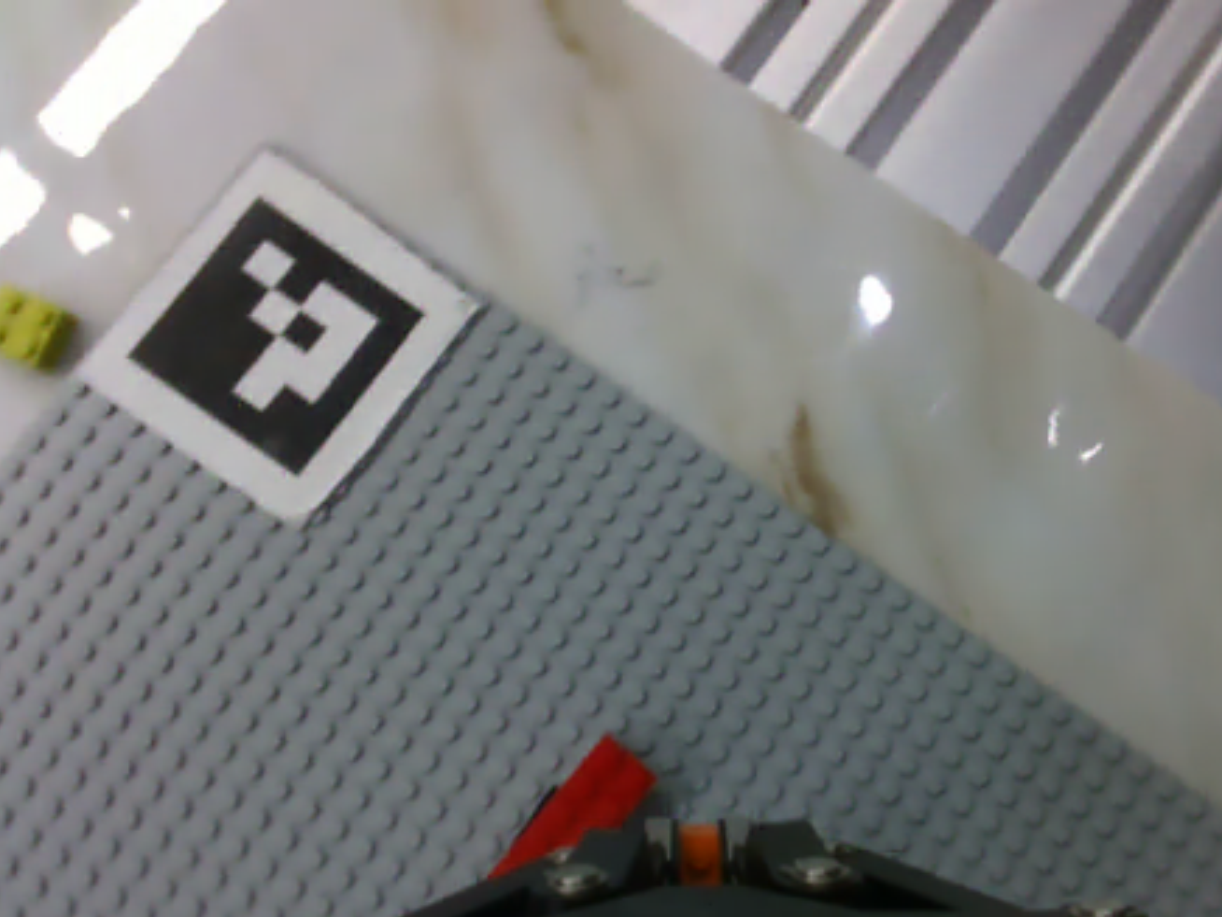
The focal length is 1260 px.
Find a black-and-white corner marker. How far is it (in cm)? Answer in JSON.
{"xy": [267, 354], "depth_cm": 30.9}
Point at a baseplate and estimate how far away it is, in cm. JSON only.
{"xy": [203, 724], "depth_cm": 29.7}
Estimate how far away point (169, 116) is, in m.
0.318
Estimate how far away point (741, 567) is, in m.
0.314
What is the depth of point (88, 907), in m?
0.290
